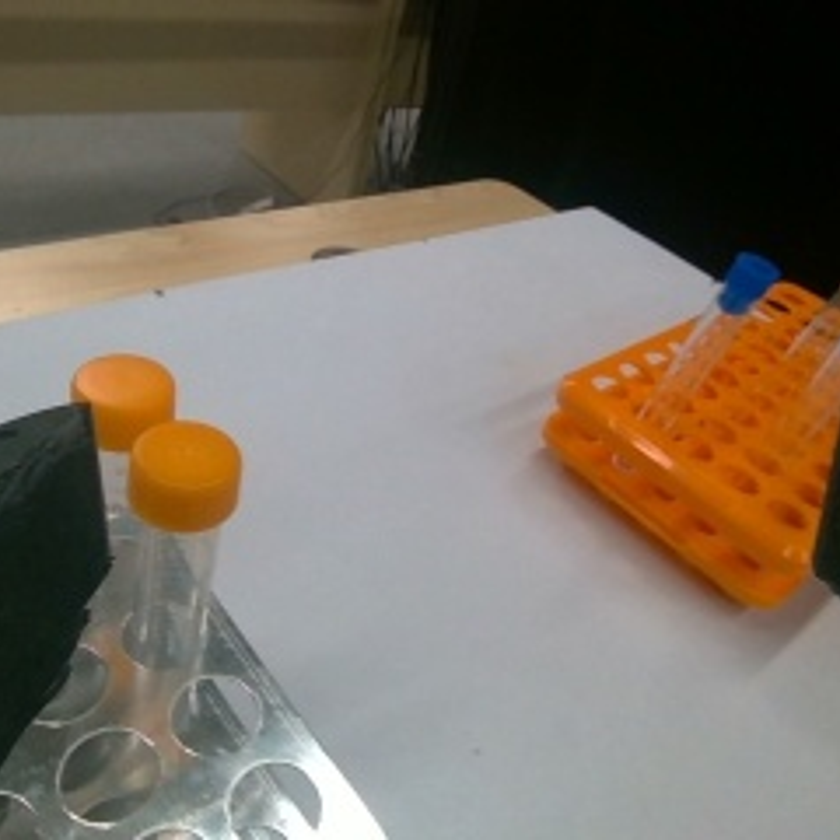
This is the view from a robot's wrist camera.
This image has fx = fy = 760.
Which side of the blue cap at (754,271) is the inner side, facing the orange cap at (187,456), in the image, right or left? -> left
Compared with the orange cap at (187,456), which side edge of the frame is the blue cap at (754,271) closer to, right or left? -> right
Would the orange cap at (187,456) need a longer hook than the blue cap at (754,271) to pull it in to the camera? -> no
